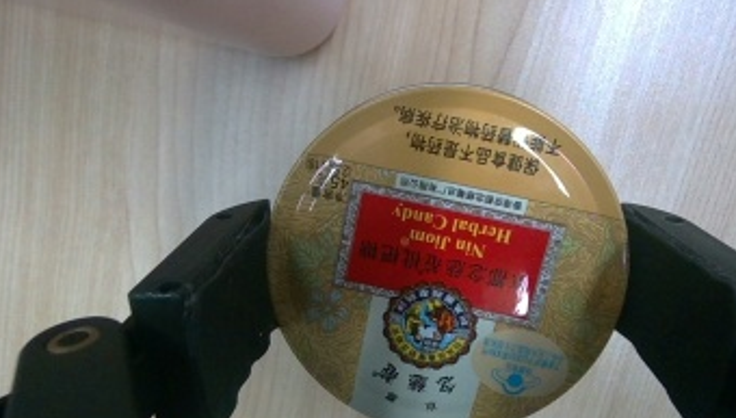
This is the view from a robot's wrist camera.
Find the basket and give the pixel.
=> Basket not found
Are the camera and the round tin @ (449, 258) separated by more than 1.4 inches?
=> Yep
